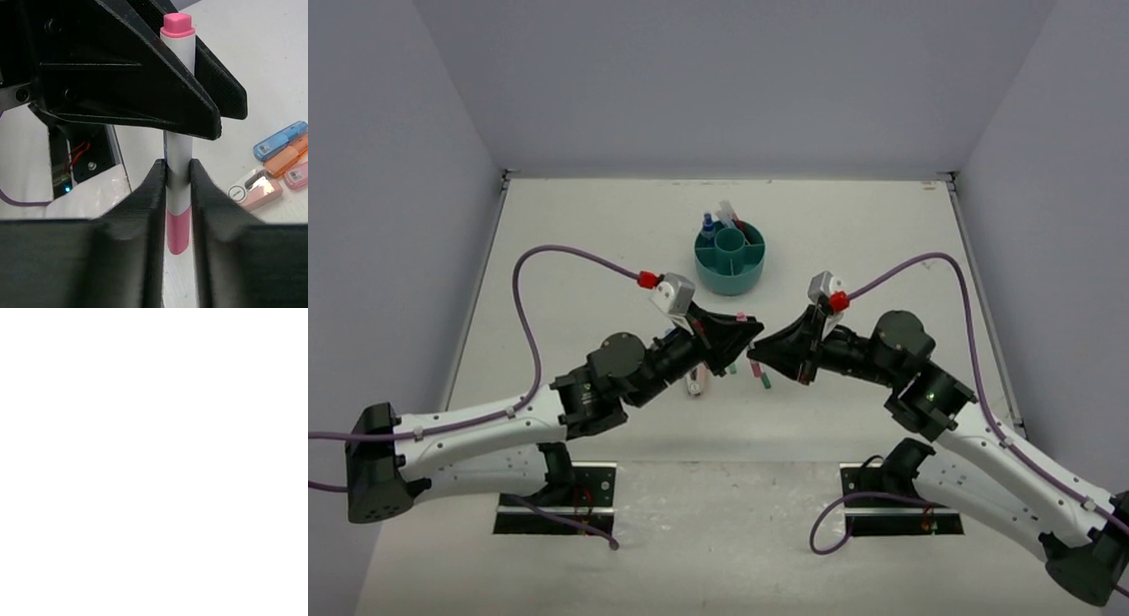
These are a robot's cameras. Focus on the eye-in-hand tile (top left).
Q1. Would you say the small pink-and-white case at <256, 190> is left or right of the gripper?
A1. right

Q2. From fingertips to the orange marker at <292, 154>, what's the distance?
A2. around 30.6 centimetres

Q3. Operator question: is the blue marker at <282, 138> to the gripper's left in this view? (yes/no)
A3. no

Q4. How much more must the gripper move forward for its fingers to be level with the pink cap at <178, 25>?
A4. around 1.2 centimetres

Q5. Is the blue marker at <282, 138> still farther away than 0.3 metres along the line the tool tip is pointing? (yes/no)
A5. no

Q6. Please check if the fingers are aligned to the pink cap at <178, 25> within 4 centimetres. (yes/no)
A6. no

